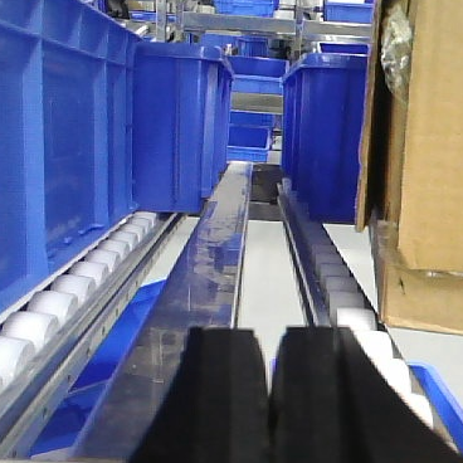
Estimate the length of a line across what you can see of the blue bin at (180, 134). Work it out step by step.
True span ≈ 16.4 cm
Opposite edges: (177, 210), (184, 44)
Span in the image = √((184 − 177)² + (210 − 44)²) = 166 px
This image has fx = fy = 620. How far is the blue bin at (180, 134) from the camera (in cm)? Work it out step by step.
Depth = focal length × true span ÷ span in the image = 620 × 16.4 ÷ 166 = 61.3 cm
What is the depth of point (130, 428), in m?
0.234
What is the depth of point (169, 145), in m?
0.617
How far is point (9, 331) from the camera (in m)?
0.307
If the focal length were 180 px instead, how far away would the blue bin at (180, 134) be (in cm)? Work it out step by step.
Depth = focal length × true span ÷ span in the image = 180 × 16.4 ÷ 166 = 17.8 cm
